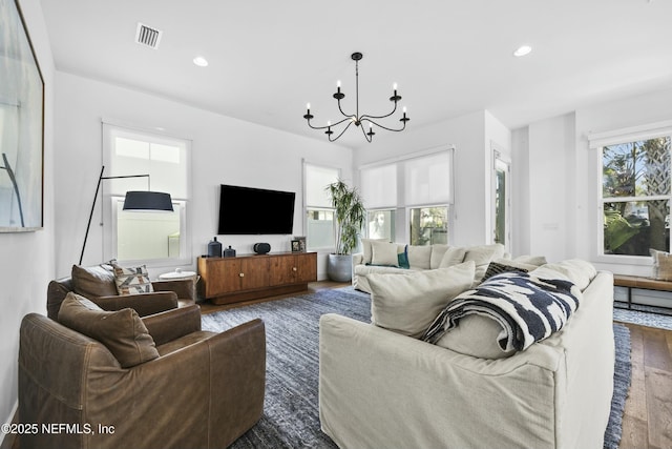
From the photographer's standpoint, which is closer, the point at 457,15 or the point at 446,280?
the point at 446,280

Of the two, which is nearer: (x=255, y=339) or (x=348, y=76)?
(x=255, y=339)

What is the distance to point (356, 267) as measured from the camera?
16.5ft

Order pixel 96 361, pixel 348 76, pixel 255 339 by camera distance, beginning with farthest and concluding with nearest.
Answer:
1. pixel 348 76
2. pixel 255 339
3. pixel 96 361

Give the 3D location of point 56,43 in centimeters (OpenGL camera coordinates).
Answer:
(-278, 180, -297)

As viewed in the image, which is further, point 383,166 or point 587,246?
point 383,166

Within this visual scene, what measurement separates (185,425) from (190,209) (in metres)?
3.70

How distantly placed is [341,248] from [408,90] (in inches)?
132

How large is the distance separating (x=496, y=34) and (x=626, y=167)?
3319 mm

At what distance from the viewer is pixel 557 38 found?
292cm

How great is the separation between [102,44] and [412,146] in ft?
15.2

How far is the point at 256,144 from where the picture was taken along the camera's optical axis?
5215 mm

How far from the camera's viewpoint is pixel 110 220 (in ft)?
12.5

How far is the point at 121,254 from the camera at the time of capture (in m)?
3.88

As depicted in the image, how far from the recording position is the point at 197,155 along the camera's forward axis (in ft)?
14.8

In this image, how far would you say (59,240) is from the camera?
346 cm

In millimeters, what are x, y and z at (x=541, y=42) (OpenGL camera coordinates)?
(2051, 1815, -2986)

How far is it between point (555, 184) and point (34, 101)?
21.5 feet

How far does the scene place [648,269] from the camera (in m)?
4.18

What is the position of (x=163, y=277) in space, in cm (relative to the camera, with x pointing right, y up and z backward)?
(-206, -63, -357)

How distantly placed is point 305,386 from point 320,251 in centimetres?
416

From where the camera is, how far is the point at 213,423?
1340mm

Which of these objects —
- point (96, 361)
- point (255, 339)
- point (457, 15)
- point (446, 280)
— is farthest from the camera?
point (457, 15)
